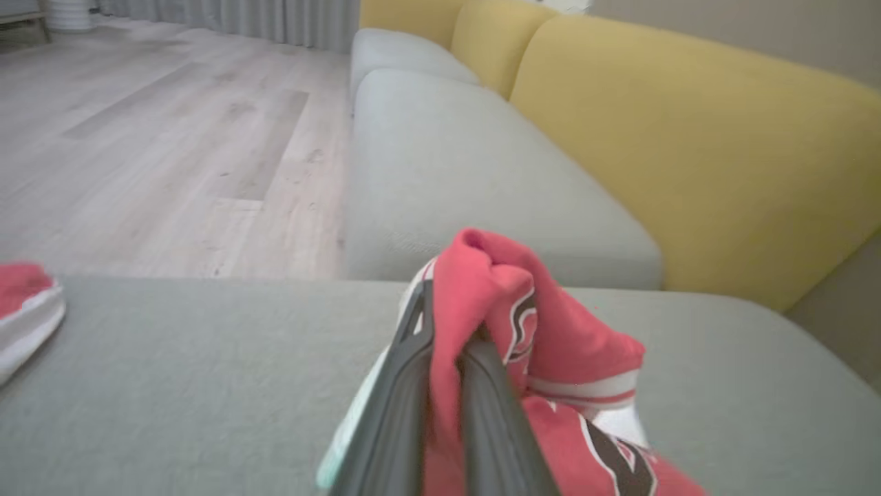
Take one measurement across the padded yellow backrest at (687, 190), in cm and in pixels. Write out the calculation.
Real span ~ 48.9 cm
Opposite edges: (665, 282), (724, 45)
Span in the image = sqrt((724 - 665)**2 + (282 - 45)**2) = 244 px
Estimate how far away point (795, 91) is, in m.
0.490
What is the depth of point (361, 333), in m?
0.283
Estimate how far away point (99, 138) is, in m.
1.104
